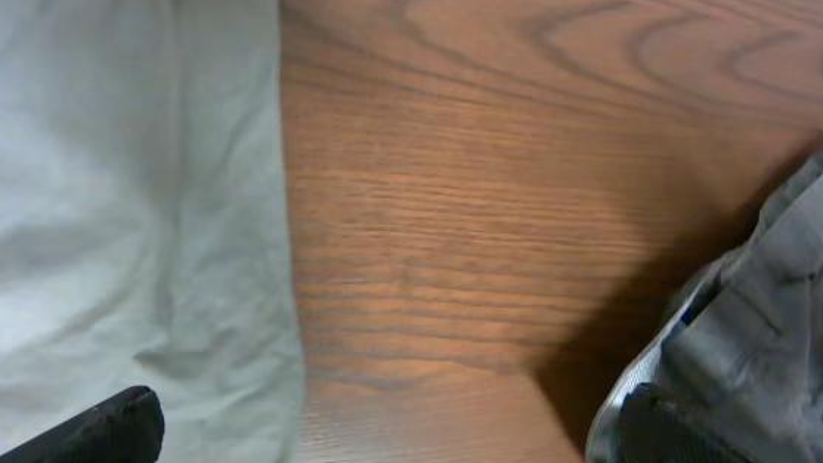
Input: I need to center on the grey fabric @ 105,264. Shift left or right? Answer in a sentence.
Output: Relative to my fingers, the grey fabric @ 105,264 is on my left.
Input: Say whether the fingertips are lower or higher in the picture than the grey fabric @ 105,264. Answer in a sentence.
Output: The fingertips are lower in the picture.
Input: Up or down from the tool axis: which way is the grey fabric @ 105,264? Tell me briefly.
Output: Move the gripper down.
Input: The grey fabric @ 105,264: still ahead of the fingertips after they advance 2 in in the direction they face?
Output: yep
